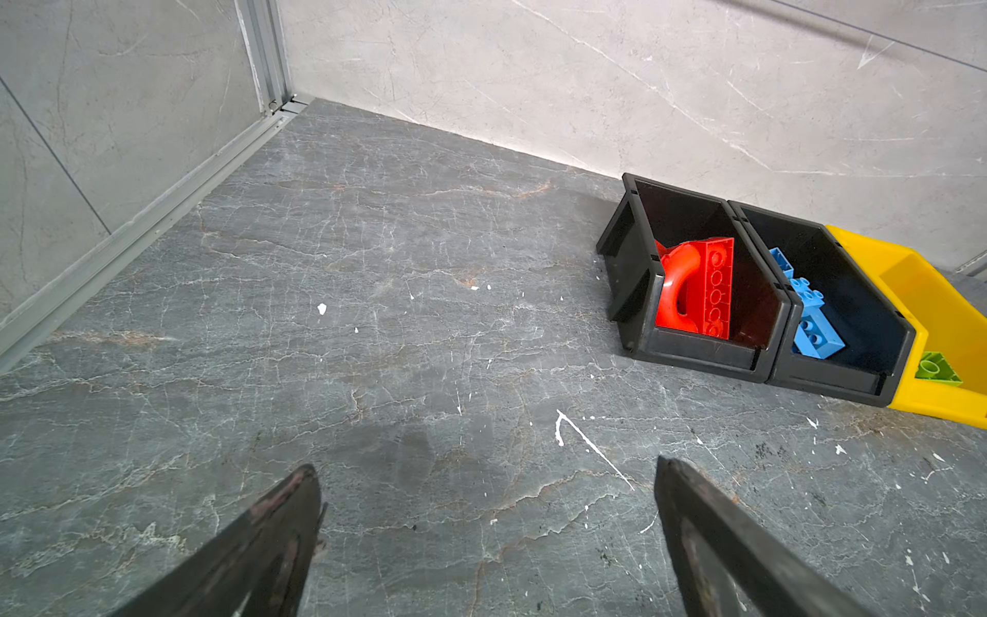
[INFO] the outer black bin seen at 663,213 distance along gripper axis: 312 millimetres
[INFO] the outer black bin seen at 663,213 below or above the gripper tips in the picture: above
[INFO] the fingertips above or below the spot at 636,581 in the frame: above
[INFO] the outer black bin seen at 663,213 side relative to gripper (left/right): right
